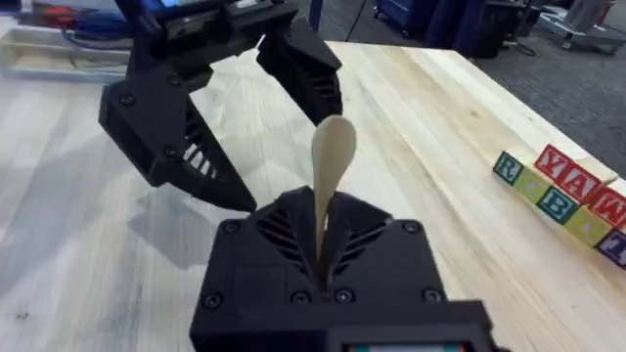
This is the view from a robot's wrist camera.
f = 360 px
Pixel <472, 115> has a depth from the camera of 51.6cm.
Pixel <557, 77> has a depth from the camera of 343.0cm.
Pixel <561, 264> has a depth from the camera of 31.7cm.
Pixel <253, 321> has a depth from the camera of 10.1cm.
Pixel <481, 281> has a depth from the camera of 28.7cm.
